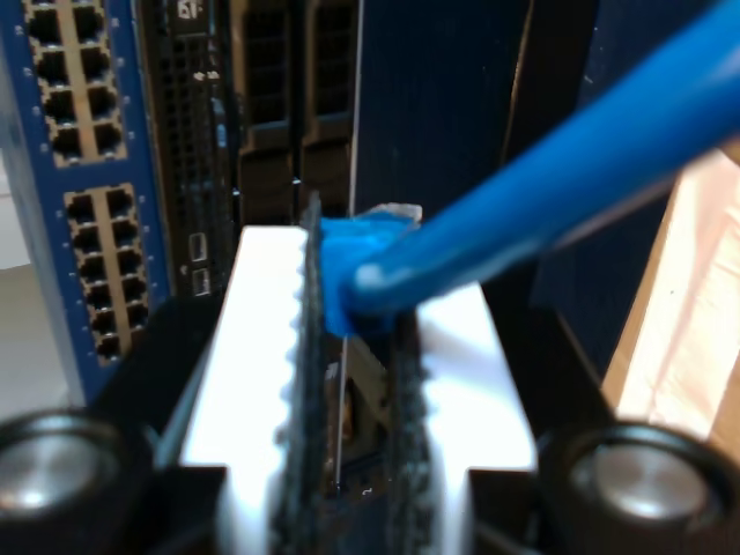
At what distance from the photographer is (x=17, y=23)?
240 mm

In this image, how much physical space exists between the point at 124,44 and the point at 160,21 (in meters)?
0.017

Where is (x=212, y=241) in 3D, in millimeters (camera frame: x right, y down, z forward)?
(-75, -15, 320)

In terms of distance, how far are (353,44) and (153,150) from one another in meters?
0.094

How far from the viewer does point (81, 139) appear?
0.894 ft

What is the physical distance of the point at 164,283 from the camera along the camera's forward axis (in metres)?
0.323

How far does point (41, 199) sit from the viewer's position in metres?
0.278

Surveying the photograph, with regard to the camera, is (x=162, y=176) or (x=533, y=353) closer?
(x=533, y=353)

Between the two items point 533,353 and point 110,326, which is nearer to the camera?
point 533,353

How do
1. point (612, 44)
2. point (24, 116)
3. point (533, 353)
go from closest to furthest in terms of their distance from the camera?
point (533, 353)
point (24, 116)
point (612, 44)

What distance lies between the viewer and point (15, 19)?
0.239 metres

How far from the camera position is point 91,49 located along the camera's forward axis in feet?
0.842

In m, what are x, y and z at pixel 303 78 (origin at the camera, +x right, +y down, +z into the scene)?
(-0.031, -0.082, 0.294)

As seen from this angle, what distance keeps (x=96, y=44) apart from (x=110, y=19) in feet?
0.035

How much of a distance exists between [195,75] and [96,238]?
0.268 feet

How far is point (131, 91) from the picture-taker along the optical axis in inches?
10.68

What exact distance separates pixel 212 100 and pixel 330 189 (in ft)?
0.246

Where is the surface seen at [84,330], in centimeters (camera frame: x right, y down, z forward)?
(-13.1, 2.5, 31.7)

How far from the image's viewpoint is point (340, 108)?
1.022 feet

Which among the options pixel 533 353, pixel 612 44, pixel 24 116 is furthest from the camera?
pixel 612 44

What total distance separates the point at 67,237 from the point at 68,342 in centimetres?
5.7

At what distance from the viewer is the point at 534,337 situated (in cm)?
9.1
